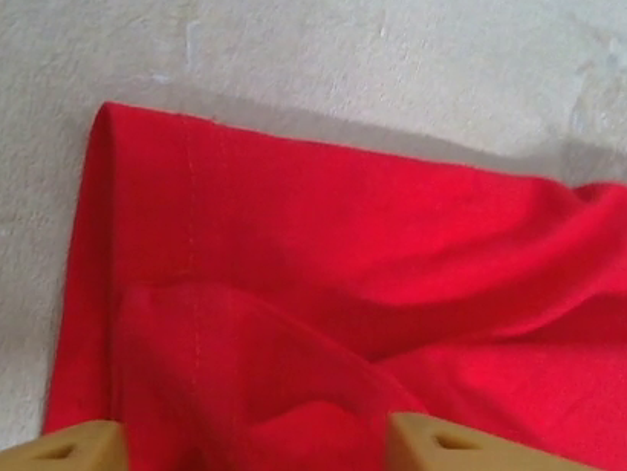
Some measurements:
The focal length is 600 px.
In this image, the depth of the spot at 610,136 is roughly 7.7 inches.
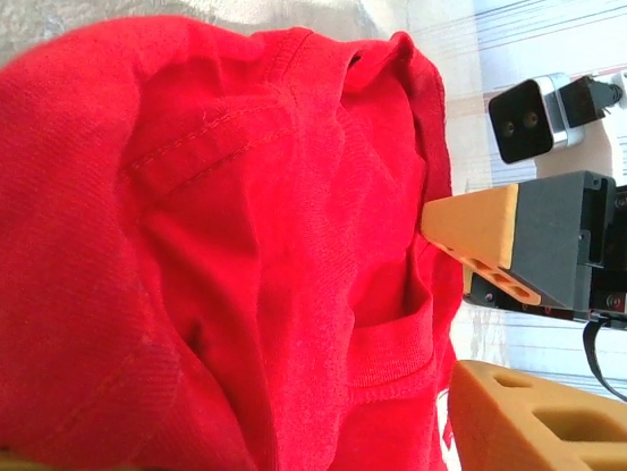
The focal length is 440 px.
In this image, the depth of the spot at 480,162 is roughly 19.8 inches.
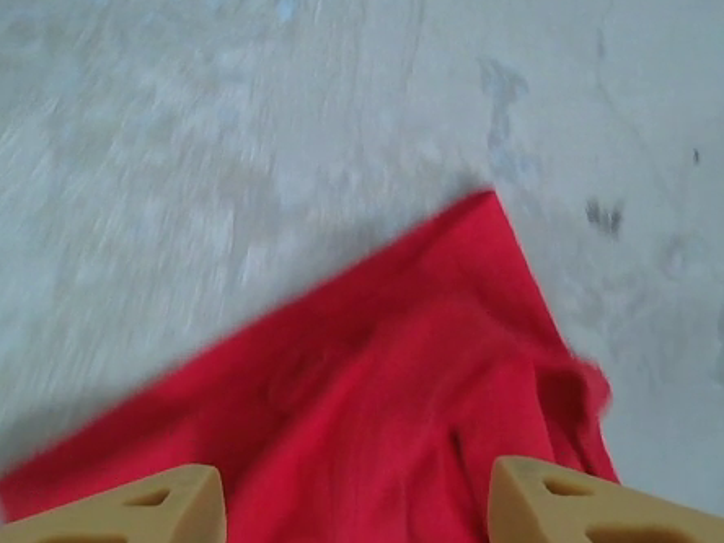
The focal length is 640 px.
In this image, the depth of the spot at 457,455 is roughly 8.9 inches.
